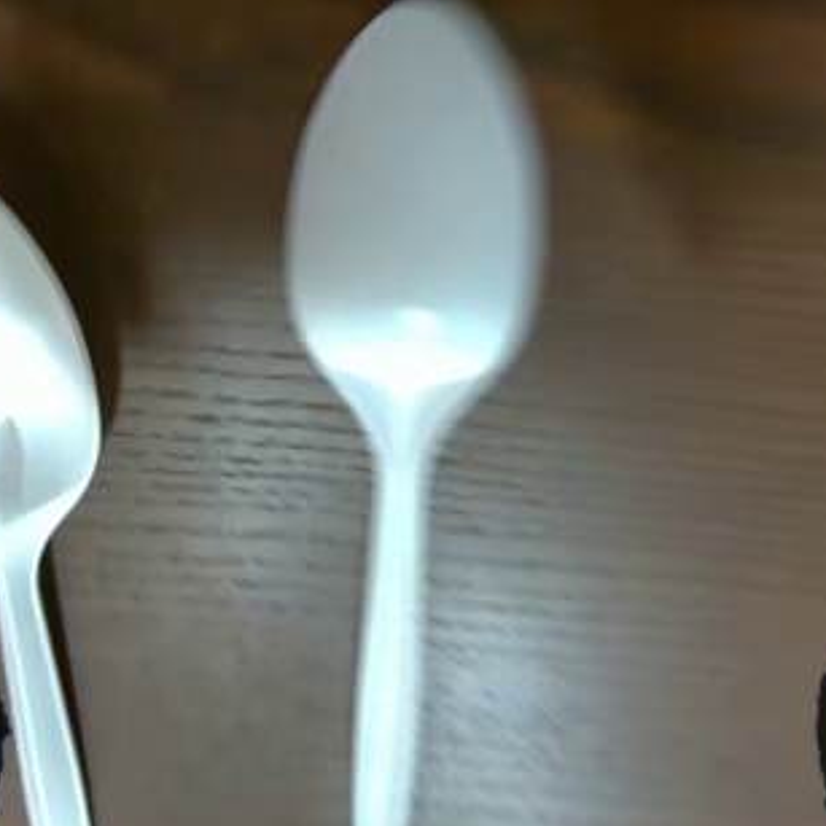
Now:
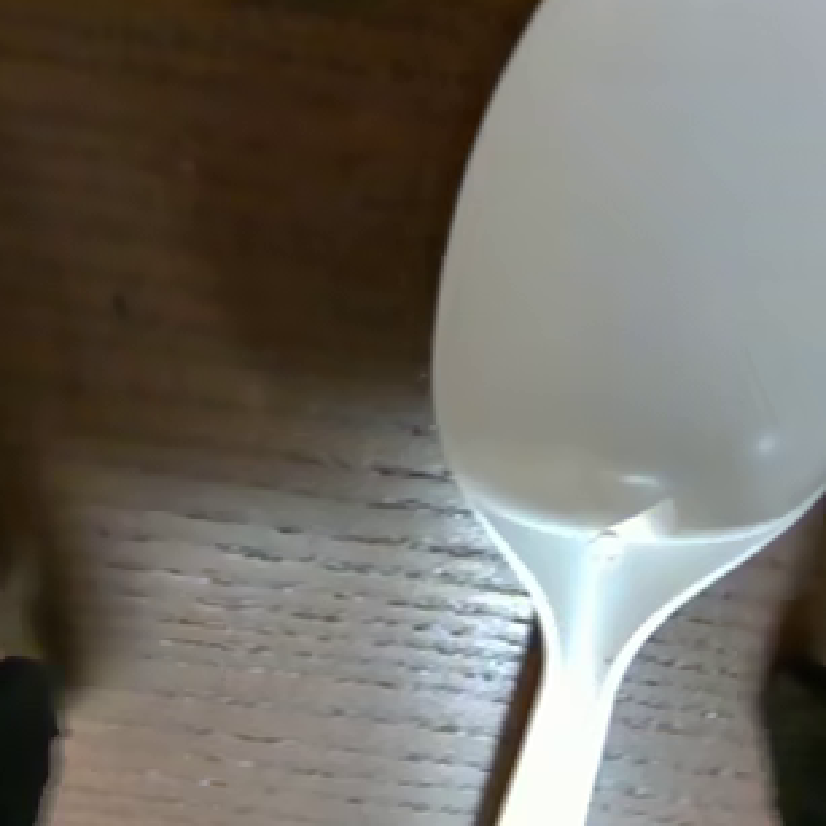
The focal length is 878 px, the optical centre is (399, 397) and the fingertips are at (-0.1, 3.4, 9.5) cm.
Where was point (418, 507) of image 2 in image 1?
[295, 377]
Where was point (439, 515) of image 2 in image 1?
[308, 382]
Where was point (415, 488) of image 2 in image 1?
[292, 365]
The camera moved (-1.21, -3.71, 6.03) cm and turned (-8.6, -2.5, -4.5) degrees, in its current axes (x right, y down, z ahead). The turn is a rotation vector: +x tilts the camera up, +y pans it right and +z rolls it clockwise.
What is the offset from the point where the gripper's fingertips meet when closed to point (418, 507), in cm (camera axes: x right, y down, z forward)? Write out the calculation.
Match in image 1: (295, 377)
Lens distortion: small
Without the rotation = (295, 377) rotated by (8.6, 2.5, 4.5) degrees = (340, 237)
Shift in y = 237 − 507 = -270 px
Pixels from centre = 237 − 397 = -160 px
Depth = (focal length × move down − pixels from centre × move ahead) / shift = (878 × (-3.71) − (-160) × 6.03) / (-270) = (-3257.38 − (-964.8)) / (-270) = -2292.58 / (-270) = 8.5 cm
Right of the camera = (x − centre x) × depth / focal length = (418 − 399) × 8.5 / 878 = 0.2 cm
Down from the camera = (y − centre y) × depth / focal length = (507 − 397) × 8.5 / 878 = 1.1 cm
Offset = (right, down, depth) − fingertips = (0.2, 1.1, 8.5) − (-0.1, 3.4, 9.5) = (0.3, -2.3, -1.0) cm
Between the fingers? no
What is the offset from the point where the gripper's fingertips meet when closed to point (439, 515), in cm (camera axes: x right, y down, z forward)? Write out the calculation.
Match in image 1: (308, 382)
Lens distortion: small
Without the rotation = (308, 382) rotated by (8.6, 2.5, 4.5) degrees = (352, 244)
Shift in y = 244 − 515 = -271 px
Pixels from centre = 244 − 397 = -153 px
Depth = (focal length × move down − pixels from centre × move ahead) / shift = (878 × (-3.71) − (-153) × 6.03) / (-271) = (-3257.38 − (-922.59)) / (-271) = -2334.79 / (-271) = 8.6 cm
Right of the camera = (x − centre x) × depth / focal length = (439 − 399) × 8.6 / 878 = 0.4 cm
Down from the camera = (y − centre y) × depth / focal length = (515 − 397) × 8.6 / 878 = 1.2 cm
Offset = (right, down, depth) − fingertips = (0.4, 1.2, 8.6) − (-0.1, 3.4, 9.5) = (0.5, -2.2, -0.9) cm
Between the fingers? no
